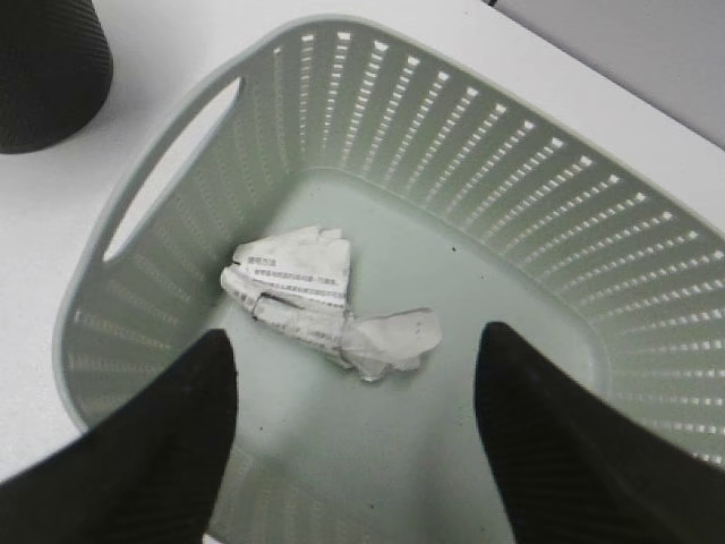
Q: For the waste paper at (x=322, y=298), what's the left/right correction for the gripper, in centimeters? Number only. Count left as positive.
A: +1.3
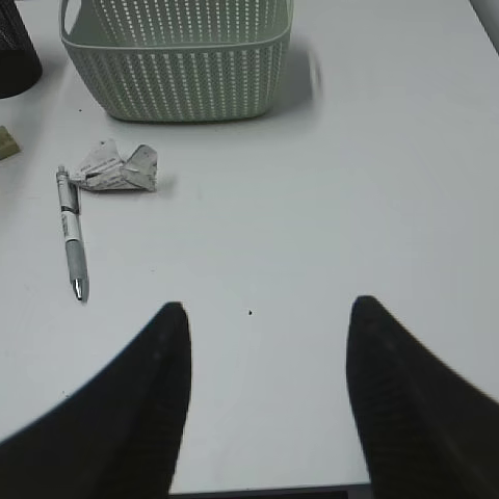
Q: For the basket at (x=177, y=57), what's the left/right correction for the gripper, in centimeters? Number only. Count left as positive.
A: +7.2
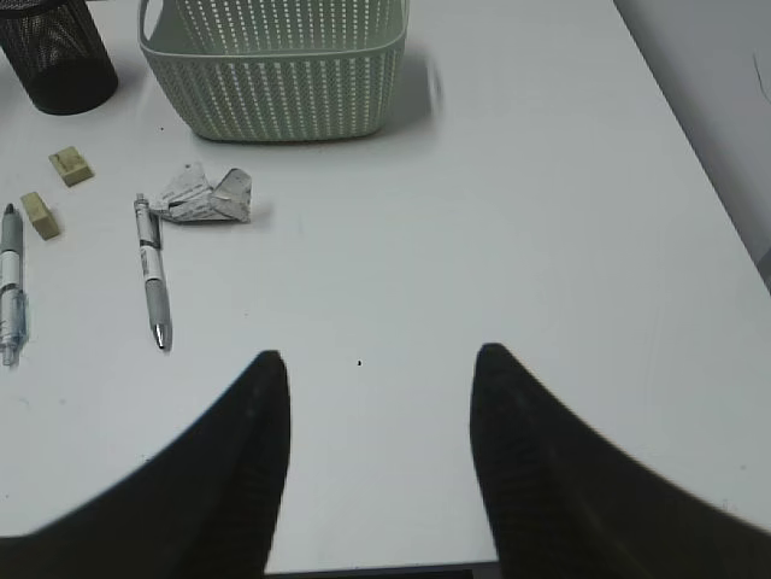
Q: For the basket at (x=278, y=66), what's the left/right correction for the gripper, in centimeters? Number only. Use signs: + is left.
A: +6.8
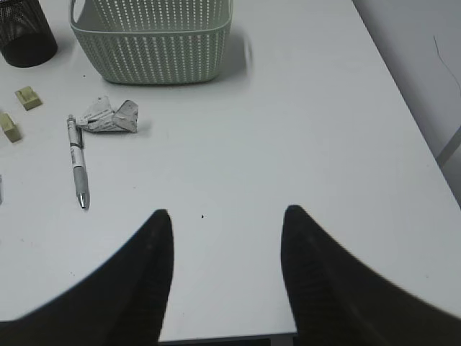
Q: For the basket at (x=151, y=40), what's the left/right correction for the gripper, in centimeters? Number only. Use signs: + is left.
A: +8.7
